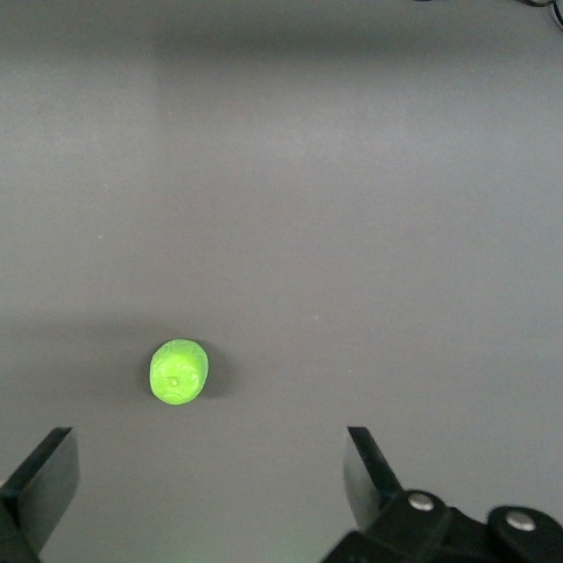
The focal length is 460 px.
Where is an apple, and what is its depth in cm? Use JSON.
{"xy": [178, 371], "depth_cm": 53.8}
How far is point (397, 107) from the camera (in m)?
0.535
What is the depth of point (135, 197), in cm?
56.2
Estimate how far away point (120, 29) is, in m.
0.525
